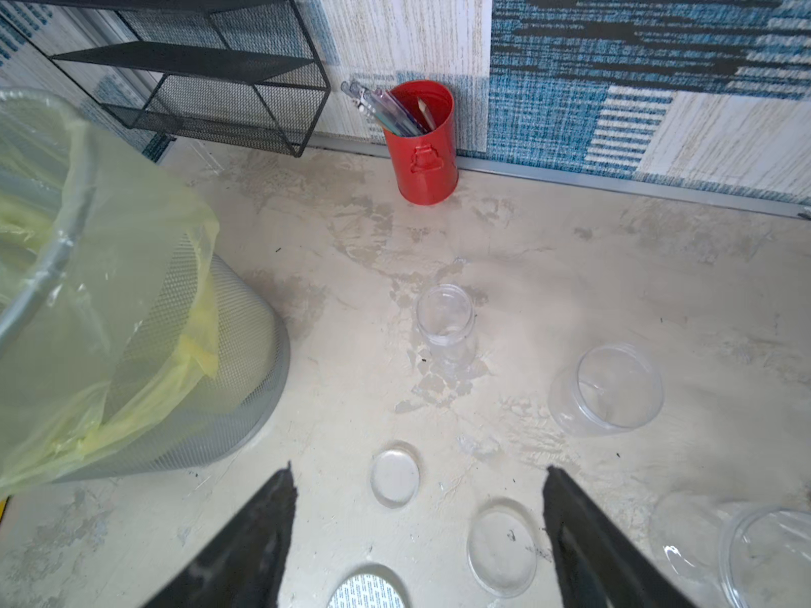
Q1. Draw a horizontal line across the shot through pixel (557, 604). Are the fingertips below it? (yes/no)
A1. no

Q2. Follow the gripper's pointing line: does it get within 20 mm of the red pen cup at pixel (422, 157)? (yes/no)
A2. no

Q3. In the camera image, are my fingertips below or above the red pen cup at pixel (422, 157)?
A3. below

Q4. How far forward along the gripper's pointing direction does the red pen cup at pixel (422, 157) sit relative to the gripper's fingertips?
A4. 39.4 cm

